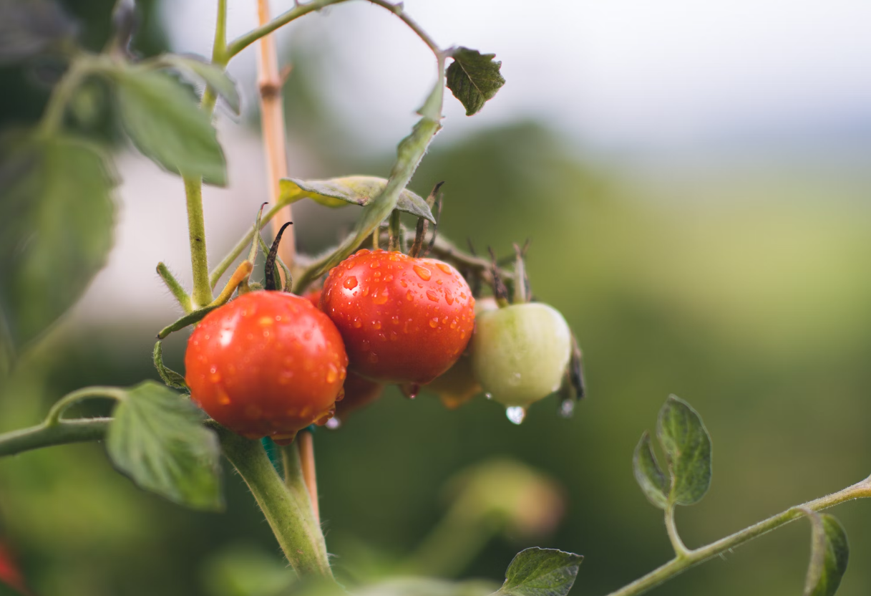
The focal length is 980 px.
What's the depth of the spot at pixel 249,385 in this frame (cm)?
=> 23.3
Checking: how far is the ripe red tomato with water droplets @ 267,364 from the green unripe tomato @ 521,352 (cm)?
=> 8.6
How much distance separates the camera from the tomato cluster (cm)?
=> 26.0
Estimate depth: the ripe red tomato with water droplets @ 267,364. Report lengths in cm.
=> 23.4
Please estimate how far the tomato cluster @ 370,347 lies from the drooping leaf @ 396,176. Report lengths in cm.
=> 5.3
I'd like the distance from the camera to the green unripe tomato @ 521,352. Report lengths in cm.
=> 29.0
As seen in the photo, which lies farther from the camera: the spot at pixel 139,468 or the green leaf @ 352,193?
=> green leaf @ 352,193
